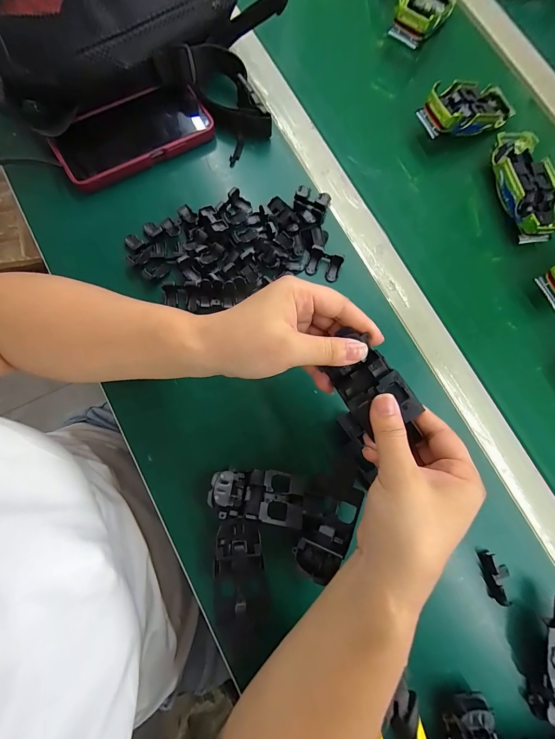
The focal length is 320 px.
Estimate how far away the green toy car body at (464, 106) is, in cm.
38.6
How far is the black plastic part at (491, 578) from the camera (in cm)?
29.3
